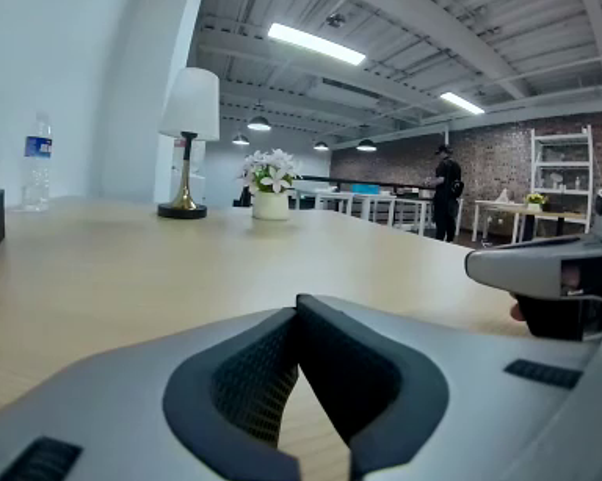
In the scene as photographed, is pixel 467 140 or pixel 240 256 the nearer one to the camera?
pixel 240 256

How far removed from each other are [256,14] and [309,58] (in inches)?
39.94

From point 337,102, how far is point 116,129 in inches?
156.53

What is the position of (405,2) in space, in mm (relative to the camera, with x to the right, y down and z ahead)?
(960, -2008, 1299)

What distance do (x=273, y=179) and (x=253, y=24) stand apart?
9.354 ft

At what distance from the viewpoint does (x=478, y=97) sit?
312.0 centimetres

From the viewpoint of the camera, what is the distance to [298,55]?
258.6cm

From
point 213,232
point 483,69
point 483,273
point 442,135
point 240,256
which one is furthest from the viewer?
point 442,135

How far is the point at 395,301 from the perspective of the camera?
0.801ft

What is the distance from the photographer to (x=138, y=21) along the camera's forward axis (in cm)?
64.8

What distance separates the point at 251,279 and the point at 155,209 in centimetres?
51.1

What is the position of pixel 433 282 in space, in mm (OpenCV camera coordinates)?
(169, 60, 291)

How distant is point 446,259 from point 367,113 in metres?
4.358

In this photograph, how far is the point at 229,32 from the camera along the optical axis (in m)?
2.183

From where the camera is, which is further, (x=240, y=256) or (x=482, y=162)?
(x=482, y=162)

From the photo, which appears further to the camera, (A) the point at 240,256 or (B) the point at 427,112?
(B) the point at 427,112

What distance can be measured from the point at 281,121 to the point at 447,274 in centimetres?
417.7

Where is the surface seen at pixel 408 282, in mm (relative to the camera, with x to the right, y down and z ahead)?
(135, 57, 294)

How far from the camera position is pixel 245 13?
6.032 ft

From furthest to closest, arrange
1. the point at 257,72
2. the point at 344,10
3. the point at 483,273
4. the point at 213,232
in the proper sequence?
the point at 257,72, the point at 344,10, the point at 213,232, the point at 483,273

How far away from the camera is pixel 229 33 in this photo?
7.225ft

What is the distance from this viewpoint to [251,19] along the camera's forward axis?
6.428ft

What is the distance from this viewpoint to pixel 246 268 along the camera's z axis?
30.4 centimetres
